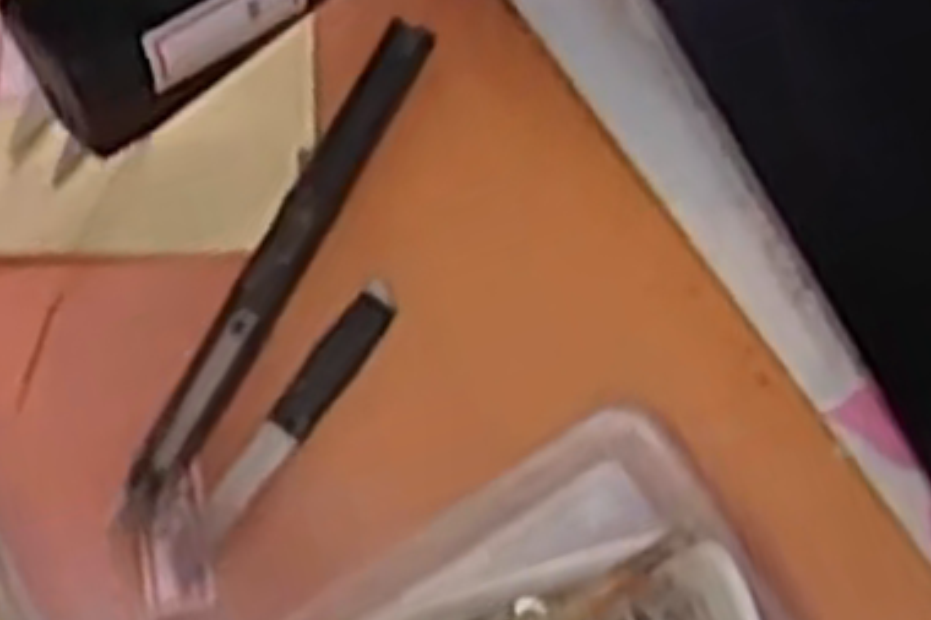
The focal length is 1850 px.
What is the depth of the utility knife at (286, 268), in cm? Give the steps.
Edge pixels: (417, 26), (124, 531)
Physical span across the view ~ 13.5 cm
Apparent span = sqrt((417 - 124)**2 + (531 - 26)**2) = 584 px
Depth = focal length * physical span / apparent span = 1850 * 13.5 / 584 = 42.8 cm
